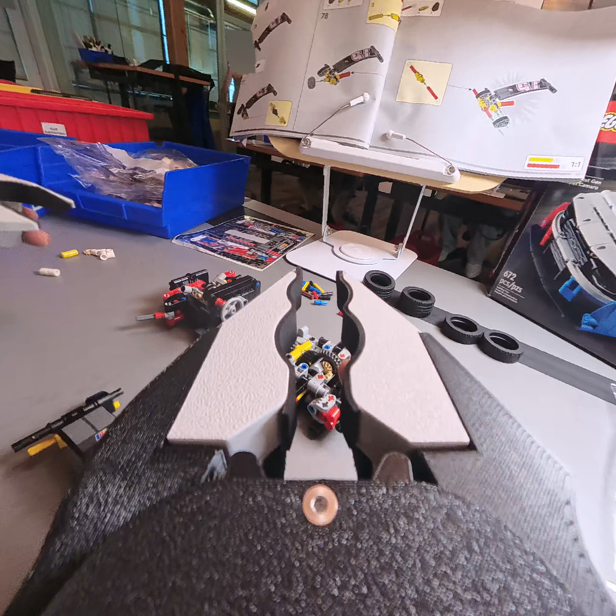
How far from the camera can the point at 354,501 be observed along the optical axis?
0.166 ft

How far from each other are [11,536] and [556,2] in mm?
7070

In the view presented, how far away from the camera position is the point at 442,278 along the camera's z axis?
1.552 ft

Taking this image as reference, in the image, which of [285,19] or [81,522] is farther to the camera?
[285,19]

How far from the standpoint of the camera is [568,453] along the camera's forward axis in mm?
221

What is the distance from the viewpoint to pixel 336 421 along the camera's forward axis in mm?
206

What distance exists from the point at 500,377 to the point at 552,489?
0.911 feet

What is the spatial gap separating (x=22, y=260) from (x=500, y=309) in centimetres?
62.3

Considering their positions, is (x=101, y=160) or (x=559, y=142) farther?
(x=101, y=160)

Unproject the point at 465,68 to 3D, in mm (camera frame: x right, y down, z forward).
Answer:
(191, -289, 337)

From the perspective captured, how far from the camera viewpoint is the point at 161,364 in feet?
0.839

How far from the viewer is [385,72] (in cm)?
35.5

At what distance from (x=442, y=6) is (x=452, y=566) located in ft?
1.712

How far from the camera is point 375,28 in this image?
345 mm

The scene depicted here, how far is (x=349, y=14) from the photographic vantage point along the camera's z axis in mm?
355

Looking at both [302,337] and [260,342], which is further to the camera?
[302,337]

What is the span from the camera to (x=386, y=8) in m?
0.338

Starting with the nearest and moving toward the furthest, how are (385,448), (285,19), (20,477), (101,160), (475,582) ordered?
1. (475,582)
2. (385,448)
3. (20,477)
4. (285,19)
5. (101,160)

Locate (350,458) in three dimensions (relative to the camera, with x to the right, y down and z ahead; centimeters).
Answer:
(3.0, 10.3, 20.2)

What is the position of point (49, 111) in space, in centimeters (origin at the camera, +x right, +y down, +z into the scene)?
(-54.9, -42.0, 64.3)

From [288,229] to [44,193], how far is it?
0.391m

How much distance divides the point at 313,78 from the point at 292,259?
0.245 m

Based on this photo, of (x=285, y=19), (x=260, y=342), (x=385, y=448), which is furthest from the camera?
(x=285, y=19)
